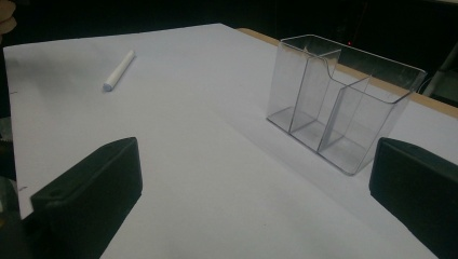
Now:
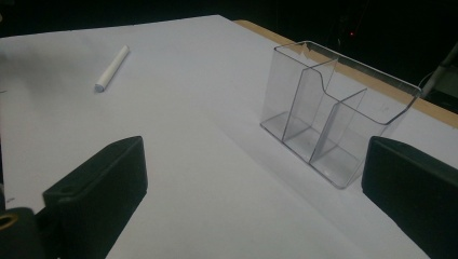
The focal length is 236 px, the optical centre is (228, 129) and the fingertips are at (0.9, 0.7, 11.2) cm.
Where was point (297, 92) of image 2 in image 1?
[302, 85]
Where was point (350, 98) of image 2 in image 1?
[357, 83]
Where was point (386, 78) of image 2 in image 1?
[389, 64]
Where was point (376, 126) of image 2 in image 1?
[383, 106]
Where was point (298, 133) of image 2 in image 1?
[304, 125]
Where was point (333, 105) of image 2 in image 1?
[339, 89]
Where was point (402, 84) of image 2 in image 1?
[405, 69]
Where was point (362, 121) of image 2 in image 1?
[369, 102]
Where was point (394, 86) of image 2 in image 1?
[397, 74]
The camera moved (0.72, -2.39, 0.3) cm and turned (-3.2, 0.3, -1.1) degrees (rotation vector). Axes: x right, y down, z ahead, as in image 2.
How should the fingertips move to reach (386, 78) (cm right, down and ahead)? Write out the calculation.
Match in image 1: (389, 64)
Lens distortion: small
Without the rotation = (389, 64) rotated by (3.2, -0.3, 1.1) degrees = (391, 53)
Disparity in y = 53 - 78 = -25 px
Pixels from centre = 53 - 129 = -76 px
Depth = (focal length * move down - pixels from centre * move ahead) / disparity = (236 * (-2.39) - (-76) * 0.3) / (-25) = (-564.04 - (-22.8)) / (-25) = -541.24 / (-25) = 21.6 cm
Right of the camera = (x - centre x) * depth / focal length = (386 - 228) * 21.6 / 236 = 14.5 cm
Down from the camera = (y - centre y) * depth / focal length = (78 - 129) * 21.6 / 236 = -4.7 cm
Offset = (right, down, depth) - fingertips = (14.5, -4.7, 21.6) - (0.9, 0.7, 11.2) = (13.6, -5.4, 10.4) cm
Between the fingers? no
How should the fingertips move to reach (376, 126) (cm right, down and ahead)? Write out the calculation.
Match in image 1: (383, 106)
Lens distortion: small
Without the rotation = (383, 106) rotated by (3.2, -0.3, 1.1) degrees = (383, 96)
Disparity in y = 96 - 126 = -30 px
Pixels from centre = 96 - 129 = -33 px
Depth = (focal length * move down - pixels from centre * move ahead) / disparity = (236 * (-2.39) - (-33) * 0.3) / (-30) = (-564.04 - (-9.9)) / (-30) = -554.14 / (-30) = 18.5 cm
Right of the camera = (x - centre x) * depth / focal length = (376 - 228) * 18.5 / 236 = 11.6 cm
Down from the camera = (y - centre y) * depth / focal length = (126 - 129) * 18.5 / 236 = -0.2 cm
Offset = (right, down, depth) - fingertips = (11.6, -0.2, 18.5) - (0.9, 0.7, 11.2) = (10.7, -0.9, 7.3) cm
Between the fingers? no
